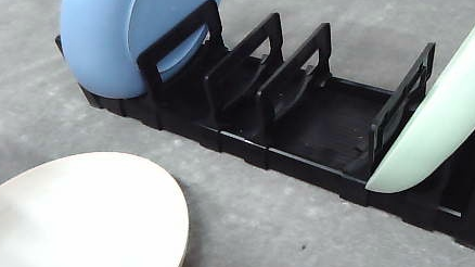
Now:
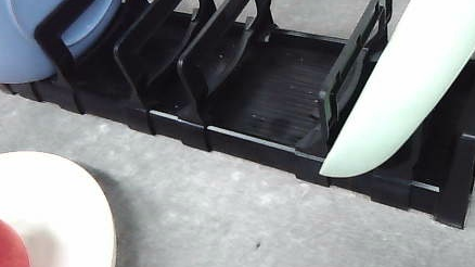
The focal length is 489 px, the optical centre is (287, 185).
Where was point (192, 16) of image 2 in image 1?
[261, 60]
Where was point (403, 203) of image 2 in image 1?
[429, 226]
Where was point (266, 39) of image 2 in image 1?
[322, 84]
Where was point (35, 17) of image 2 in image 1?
[140, 47]
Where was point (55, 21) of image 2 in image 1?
[154, 51]
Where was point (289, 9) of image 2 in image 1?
[341, 63]
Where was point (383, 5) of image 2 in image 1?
[425, 66]
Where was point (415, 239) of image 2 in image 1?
[437, 255]
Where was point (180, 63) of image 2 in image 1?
[259, 93]
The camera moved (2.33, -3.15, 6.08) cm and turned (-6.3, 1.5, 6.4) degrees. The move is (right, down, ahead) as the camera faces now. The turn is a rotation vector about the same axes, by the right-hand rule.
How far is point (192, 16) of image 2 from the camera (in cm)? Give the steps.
In image 1: (261, 60)
Lens distortion: small
With the camera's turn undone = (261, 60) rotated by (6.3, -1.5, -6.4) degrees = (230, 5)
Parallax in x = 230 - 192 = 38 px
Pixels from centre = 230 - 287 = -57 px
Depth = (focal length · move right - pixels from centre · move ahead) / parallax = (489 · 2.33 - (-57) · 6.08) / 38 = (1139.37 - (-346.56)) / 38 = 1485.93 / 38 = 39.1 cm
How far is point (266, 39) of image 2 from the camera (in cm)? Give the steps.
In image 1: (322, 84)
Lens distortion: small
With the camera's turn undone = (322, 84) rotated by (6.3, -1.5, -6.4) degrees = (295, 24)
Parallax in x = 295 - 266 = 29 px
Pixels from centre = 295 - 287 = 8 px
Depth = (focal length · move right - pixels from centre · move ahead) / parallax = (489 · 2.33 - 8 · 6.08) / 29 = (1139.37 - 48.64) / 29 = 1090.73 / 29 = 37.6 cm
